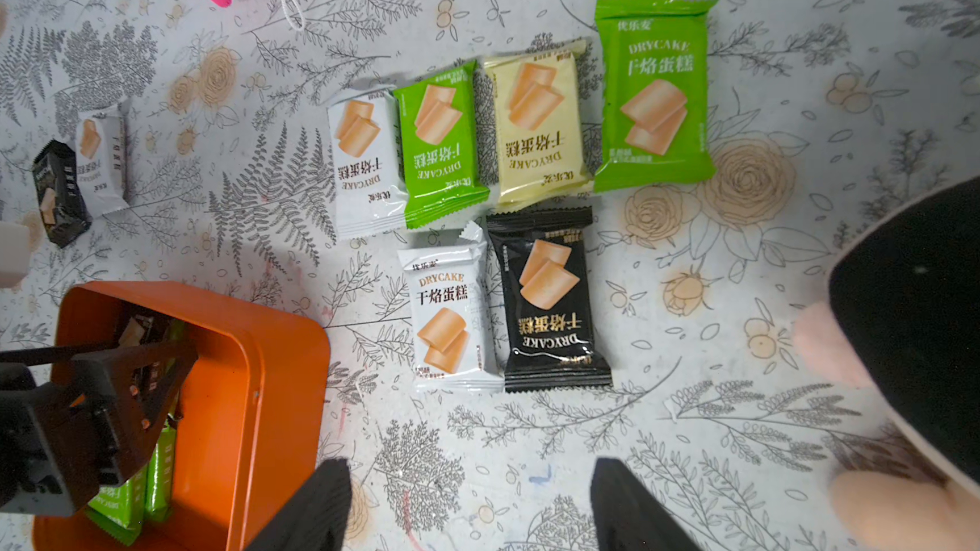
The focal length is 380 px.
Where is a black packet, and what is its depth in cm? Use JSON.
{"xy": [553, 357], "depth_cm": 19.1}
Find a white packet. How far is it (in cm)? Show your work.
Location: (455, 345)
Opposite edges: (412, 315), (486, 306)
Apparent size = sqrt((486 - 412)^2 + (315 - 306)^2) = 75 px
Real size: about 4.3 cm
Depth = focal length * real size / apparent size = 380 * 4.3 / 75 = 21.8 cm
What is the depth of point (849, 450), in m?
0.162
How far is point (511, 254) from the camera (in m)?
0.196
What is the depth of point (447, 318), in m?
0.211
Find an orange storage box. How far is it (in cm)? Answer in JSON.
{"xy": [254, 385], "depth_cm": 20.6}
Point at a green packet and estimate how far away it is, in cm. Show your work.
Location: (652, 30)
Opposite edges: (604, 94), (706, 95)
Apparent size = sqrt((706 - 604)^2 + (95 - 94)^2) = 102 px
Real size: about 4.5 cm
Depth = focal length * real size / apparent size = 380 * 4.5 / 102 = 16.8 cm
